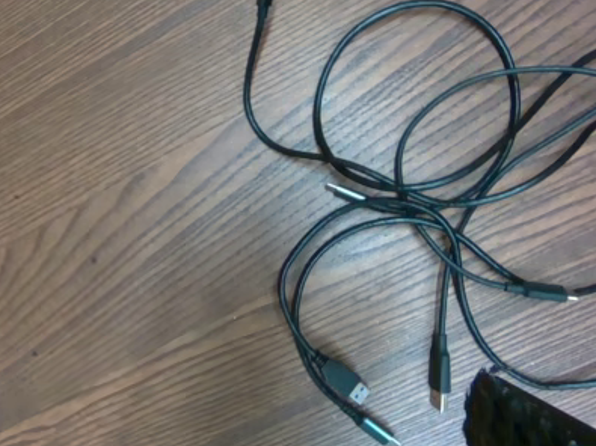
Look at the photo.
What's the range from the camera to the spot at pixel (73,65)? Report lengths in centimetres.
I'd say 34.8 centimetres.
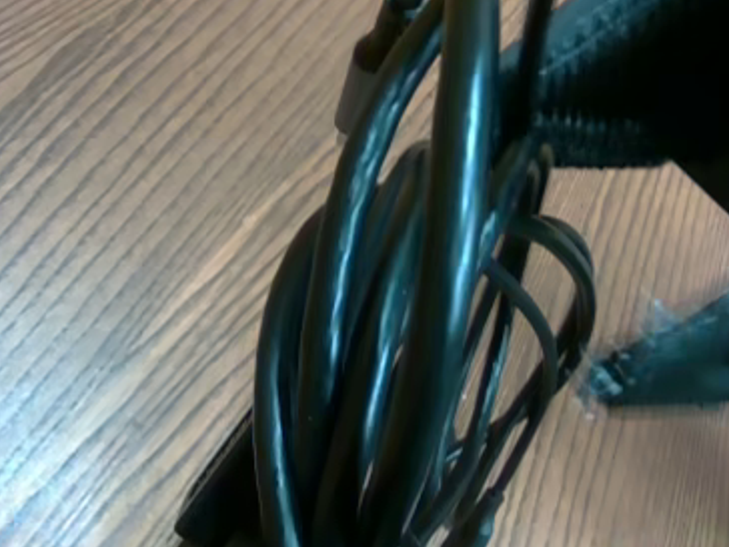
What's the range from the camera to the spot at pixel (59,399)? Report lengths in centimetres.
I'd say 24.5 centimetres.
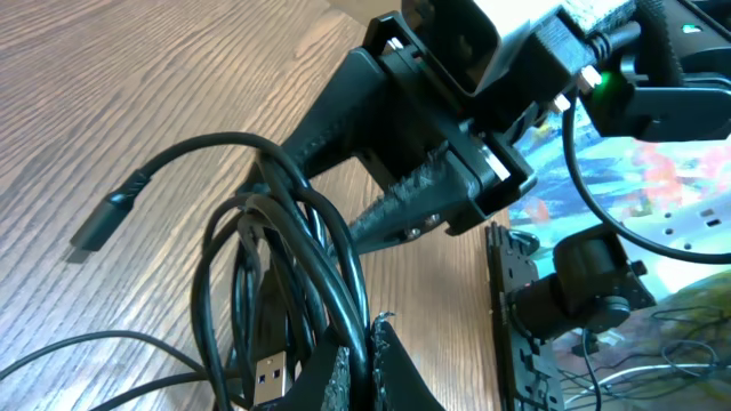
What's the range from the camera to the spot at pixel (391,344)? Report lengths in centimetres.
I'd say 7.9 centimetres.
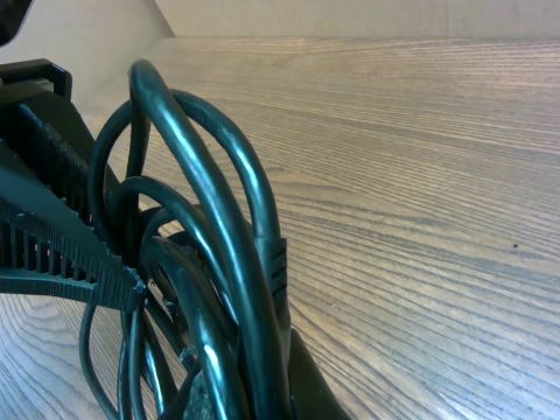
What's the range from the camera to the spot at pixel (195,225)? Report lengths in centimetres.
I'd say 8.6 centimetres.
